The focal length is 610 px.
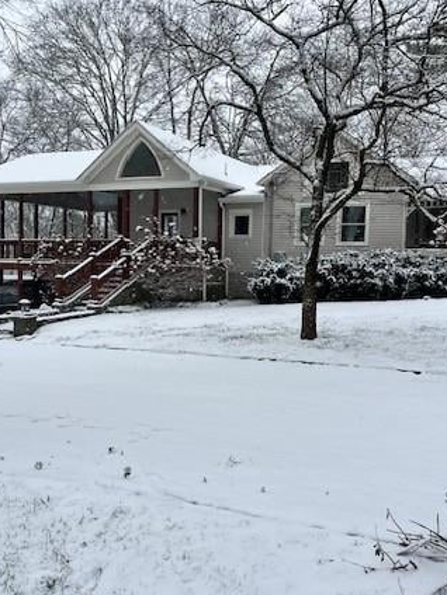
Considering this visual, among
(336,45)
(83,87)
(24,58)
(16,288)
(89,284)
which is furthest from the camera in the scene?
(83,87)

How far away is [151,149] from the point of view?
1960 centimetres

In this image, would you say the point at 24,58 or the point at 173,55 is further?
the point at 173,55

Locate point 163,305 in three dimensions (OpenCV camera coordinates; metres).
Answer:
(-1.82, 0.23, 18.30)

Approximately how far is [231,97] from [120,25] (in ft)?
27.4

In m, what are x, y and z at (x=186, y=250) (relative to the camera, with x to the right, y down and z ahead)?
(-1.15, -1.44, 18.56)

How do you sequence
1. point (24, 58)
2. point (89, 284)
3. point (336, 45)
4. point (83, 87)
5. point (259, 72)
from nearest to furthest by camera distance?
1. point (24, 58)
2. point (336, 45)
3. point (259, 72)
4. point (89, 284)
5. point (83, 87)

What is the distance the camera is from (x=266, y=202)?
68.5 ft

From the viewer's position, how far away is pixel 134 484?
4235 mm

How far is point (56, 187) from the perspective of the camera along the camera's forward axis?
20.1 meters

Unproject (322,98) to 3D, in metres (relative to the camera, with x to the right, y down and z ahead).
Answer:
(1.66, -3.36, 10.37)

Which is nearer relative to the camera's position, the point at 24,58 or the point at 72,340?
the point at 24,58

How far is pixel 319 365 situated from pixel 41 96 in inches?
1079

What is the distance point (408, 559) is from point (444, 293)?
16.7 metres

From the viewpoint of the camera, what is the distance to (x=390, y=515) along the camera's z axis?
3.48 metres

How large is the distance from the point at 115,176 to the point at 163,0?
34.5 ft

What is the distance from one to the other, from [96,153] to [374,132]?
15.2m

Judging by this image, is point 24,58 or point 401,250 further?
point 401,250

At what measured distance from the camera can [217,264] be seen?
19943 millimetres

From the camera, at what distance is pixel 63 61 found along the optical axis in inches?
1152

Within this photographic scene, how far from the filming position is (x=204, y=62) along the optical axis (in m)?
11.7

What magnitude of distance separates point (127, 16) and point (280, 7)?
66.7ft

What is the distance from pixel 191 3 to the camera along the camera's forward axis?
37.8 ft
